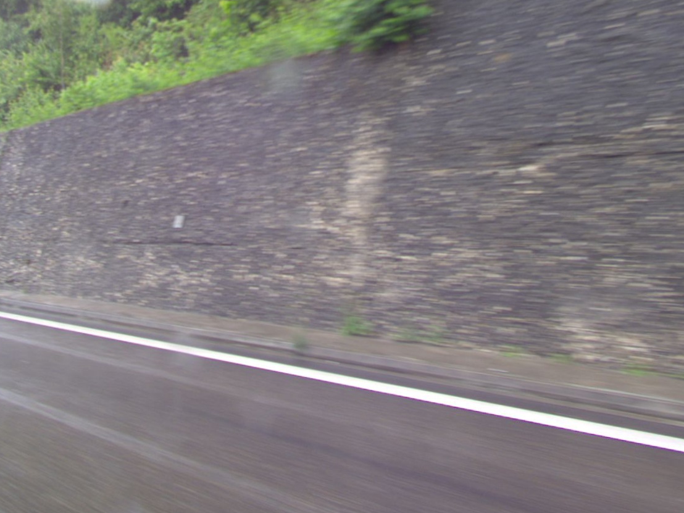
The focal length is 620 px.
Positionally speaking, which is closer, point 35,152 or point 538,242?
point 538,242

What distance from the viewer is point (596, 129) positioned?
7.06m

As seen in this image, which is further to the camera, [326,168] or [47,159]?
[47,159]

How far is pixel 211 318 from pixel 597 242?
212 inches

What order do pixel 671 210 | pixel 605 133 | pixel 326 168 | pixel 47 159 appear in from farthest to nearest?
pixel 47 159, pixel 326 168, pixel 605 133, pixel 671 210

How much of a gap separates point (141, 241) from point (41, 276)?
3.33 metres

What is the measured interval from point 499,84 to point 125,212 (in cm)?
711

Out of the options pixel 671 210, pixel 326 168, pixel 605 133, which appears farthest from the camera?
pixel 326 168

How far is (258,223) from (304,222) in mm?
901

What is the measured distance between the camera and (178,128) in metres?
11.2

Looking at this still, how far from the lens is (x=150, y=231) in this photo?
10825 millimetres

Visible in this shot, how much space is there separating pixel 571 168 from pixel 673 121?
98cm

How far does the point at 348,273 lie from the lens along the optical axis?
27.2 ft

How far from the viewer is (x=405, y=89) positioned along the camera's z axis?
334 inches

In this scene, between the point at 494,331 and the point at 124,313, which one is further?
the point at 124,313

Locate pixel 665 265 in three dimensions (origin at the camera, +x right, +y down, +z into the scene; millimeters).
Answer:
(2974, 66, 6359)

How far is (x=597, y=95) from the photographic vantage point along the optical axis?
7.13 metres

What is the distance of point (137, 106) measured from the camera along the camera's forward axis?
1218 centimetres

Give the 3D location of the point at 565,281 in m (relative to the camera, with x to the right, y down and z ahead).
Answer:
(2.29, 0.24, 6.94)

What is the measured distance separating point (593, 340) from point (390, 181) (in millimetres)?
3094

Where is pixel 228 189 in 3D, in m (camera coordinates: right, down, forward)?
(-1.86, -1.07, 9.94)

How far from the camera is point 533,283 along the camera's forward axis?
6.94 metres

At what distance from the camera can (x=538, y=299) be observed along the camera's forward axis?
6963 millimetres
